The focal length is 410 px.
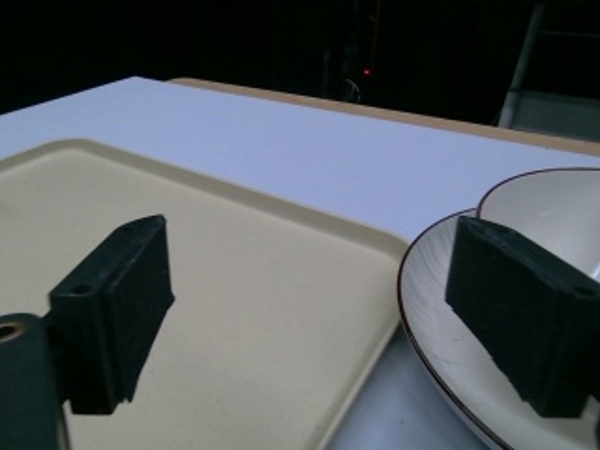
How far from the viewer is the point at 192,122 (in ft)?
1.517

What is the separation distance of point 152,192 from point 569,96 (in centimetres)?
158.0

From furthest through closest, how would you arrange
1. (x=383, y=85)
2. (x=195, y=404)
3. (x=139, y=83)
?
1. (x=383, y=85)
2. (x=139, y=83)
3. (x=195, y=404)

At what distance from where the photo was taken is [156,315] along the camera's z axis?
86mm

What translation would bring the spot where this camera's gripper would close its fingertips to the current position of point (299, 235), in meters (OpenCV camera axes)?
(-0.002, 0.000, 0.160)

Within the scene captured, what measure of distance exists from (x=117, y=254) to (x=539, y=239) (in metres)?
0.177

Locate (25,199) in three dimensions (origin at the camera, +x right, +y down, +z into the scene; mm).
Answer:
(-223, -21, 315)

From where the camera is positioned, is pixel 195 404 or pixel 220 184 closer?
pixel 195 404

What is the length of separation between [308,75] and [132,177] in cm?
134.5

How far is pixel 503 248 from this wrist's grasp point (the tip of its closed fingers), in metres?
0.048

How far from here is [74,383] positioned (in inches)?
2.61

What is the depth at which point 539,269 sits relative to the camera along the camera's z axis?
7.7cm

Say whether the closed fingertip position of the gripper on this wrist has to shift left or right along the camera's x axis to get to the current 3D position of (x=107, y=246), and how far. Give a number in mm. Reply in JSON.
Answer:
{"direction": "left", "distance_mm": 40}

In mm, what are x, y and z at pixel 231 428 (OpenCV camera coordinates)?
(-28, 82, 162)

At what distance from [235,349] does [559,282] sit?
15.2 cm

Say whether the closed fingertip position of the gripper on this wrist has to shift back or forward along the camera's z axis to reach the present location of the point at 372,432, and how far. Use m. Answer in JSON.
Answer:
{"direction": "forward", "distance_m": 0.053}

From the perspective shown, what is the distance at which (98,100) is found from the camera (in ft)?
1.773

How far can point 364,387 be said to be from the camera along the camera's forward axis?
183 millimetres

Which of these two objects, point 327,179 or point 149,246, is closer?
point 149,246

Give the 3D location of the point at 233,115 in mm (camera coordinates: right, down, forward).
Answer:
(-80, -131, 481)

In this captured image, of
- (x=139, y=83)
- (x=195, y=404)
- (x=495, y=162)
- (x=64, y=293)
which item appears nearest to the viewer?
(x=64, y=293)

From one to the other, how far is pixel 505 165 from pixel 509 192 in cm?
20.8

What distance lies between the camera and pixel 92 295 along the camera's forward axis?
62 millimetres

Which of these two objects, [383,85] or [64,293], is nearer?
[64,293]

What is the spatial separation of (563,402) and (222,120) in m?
0.441

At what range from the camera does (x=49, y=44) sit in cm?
104.8

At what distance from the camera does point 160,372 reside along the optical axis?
18.3 cm
